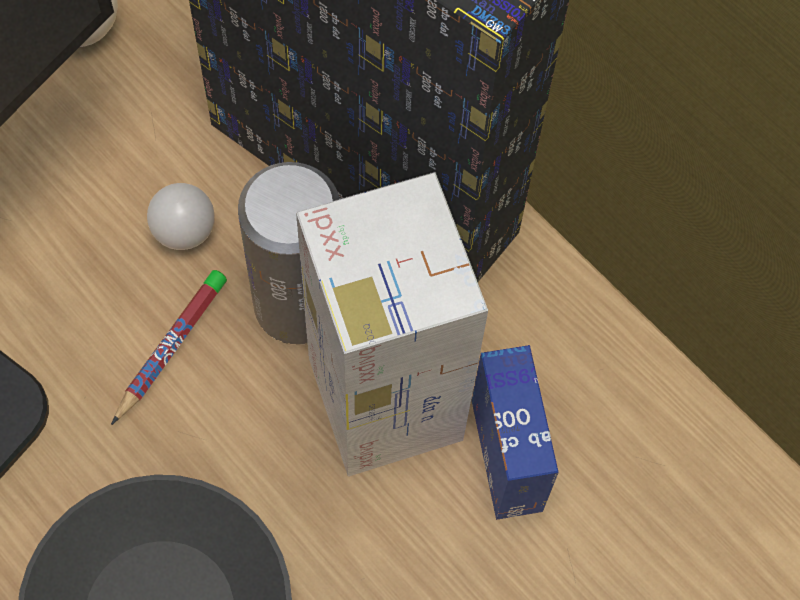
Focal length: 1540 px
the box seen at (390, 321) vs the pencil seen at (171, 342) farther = the pencil
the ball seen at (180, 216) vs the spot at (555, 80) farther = the spot at (555, 80)
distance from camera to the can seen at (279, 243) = 78.3 centimetres
